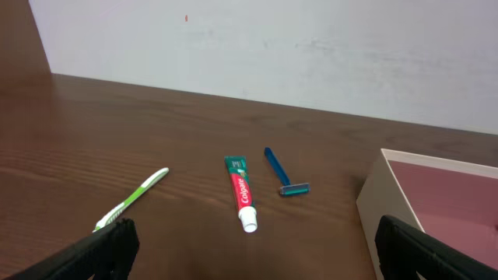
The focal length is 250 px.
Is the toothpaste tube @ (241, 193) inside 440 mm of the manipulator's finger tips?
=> Yes.
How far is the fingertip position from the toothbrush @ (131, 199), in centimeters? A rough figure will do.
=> 26 cm.
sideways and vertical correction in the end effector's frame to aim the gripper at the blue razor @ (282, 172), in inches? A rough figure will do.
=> Right 2 in; down 5 in.
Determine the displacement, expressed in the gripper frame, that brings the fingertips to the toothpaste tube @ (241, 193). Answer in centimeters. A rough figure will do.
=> Left 1 cm; down 13 cm; forward 19 cm.
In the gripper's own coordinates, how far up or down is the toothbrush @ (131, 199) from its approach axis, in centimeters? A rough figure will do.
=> Down 13 cm.
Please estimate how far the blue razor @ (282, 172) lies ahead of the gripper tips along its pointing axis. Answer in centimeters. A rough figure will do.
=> 25 cm.
